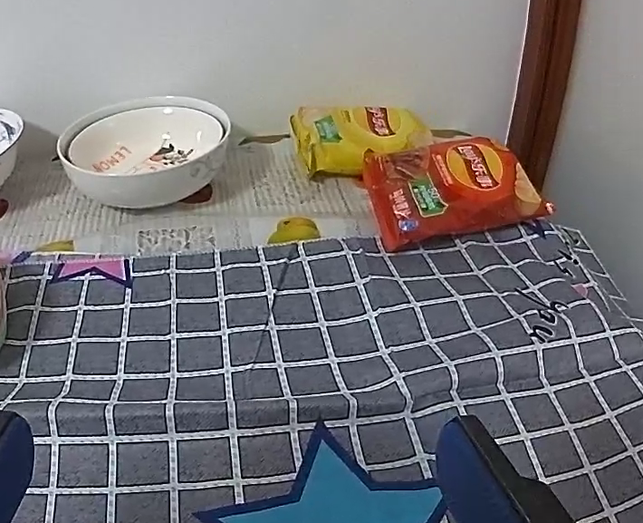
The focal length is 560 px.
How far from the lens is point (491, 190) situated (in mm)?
561

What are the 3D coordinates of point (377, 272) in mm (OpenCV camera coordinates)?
(52, 10, 522)

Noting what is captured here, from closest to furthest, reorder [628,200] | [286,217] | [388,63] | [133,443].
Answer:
[133,443] → [286,217] → [628,200] → [388,63]

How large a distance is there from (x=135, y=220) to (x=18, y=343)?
195mm

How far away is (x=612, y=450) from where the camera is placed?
376 mm

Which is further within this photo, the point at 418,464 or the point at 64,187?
the point at 64,187

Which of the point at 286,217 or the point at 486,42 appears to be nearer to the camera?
the point at 286,217

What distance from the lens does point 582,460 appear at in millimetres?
373

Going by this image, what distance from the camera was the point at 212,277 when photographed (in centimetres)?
50.5

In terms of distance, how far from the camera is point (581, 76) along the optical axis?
0.680 metres

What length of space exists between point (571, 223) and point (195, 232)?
21.15 inches

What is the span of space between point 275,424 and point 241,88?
1.516 feet

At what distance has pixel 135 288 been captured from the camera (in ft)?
1.596

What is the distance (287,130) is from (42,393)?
0.484m

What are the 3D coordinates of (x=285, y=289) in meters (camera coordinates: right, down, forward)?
(-0.032, 0.025, 0.500)

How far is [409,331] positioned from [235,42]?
419 millimetres

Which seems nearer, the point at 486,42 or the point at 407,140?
the point at 407,140

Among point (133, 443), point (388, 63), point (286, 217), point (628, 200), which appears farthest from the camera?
point (388, 63)

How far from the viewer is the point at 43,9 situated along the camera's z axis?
1.854ft

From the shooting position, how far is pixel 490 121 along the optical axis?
80.4cm

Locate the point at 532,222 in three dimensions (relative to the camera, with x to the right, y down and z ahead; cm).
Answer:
(23.7, -4.3, 59.5)

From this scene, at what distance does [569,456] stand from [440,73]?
1.781 ft

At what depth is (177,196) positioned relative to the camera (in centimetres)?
56.4
